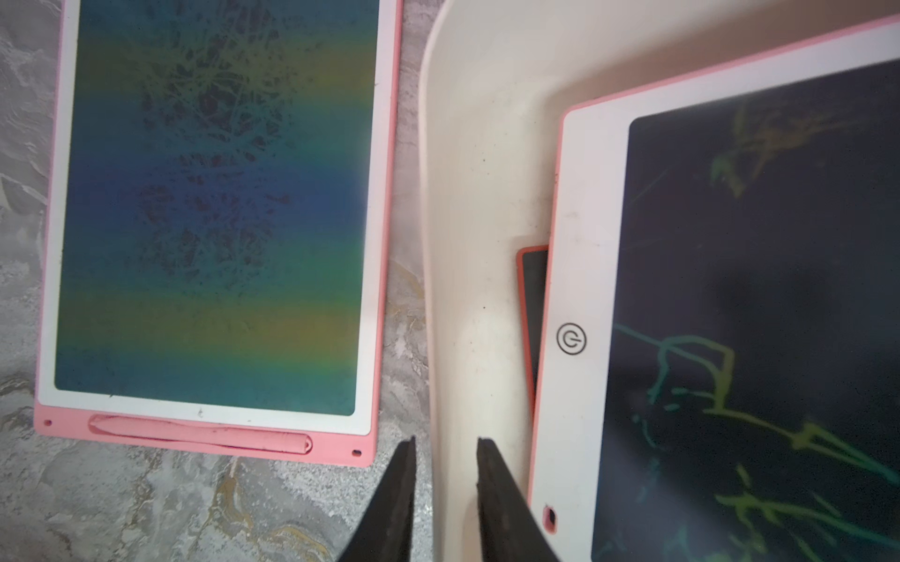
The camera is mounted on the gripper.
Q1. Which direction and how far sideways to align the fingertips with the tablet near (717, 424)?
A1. It's 8.3 cm to the right.

